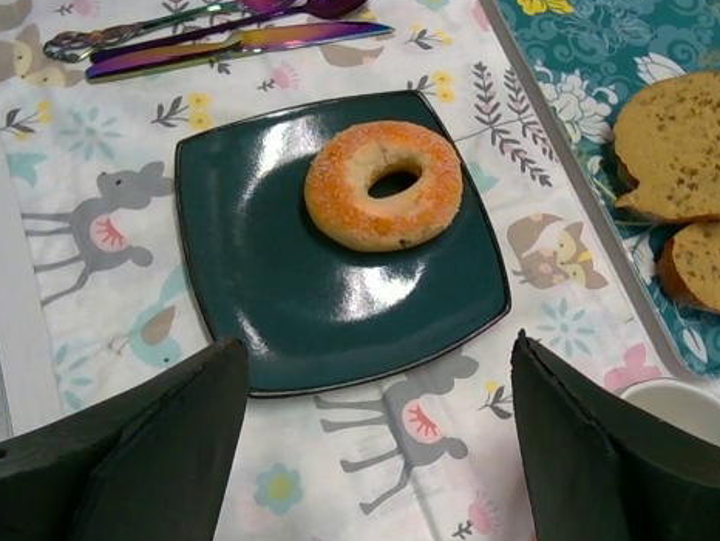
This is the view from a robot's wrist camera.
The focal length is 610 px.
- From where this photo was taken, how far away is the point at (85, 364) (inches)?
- 14.0 in
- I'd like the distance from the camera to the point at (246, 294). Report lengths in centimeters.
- 35.8 cm
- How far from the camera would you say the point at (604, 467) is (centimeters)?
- 8.2 cm
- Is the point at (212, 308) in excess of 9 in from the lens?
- Yes
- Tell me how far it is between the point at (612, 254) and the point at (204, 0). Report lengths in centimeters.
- 34.3 cm
